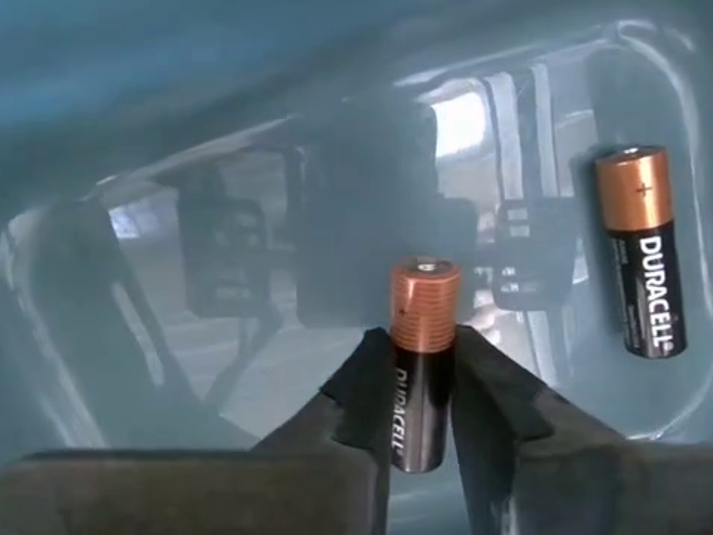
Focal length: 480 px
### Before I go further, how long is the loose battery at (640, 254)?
49 mm

